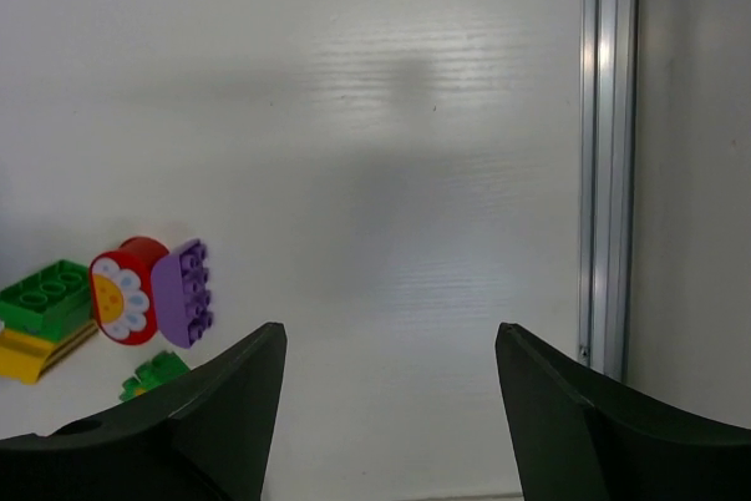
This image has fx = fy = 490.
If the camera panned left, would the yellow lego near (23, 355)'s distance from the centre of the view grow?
No.
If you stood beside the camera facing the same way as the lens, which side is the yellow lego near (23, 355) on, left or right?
Left.
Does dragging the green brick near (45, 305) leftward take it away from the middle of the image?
Yes.
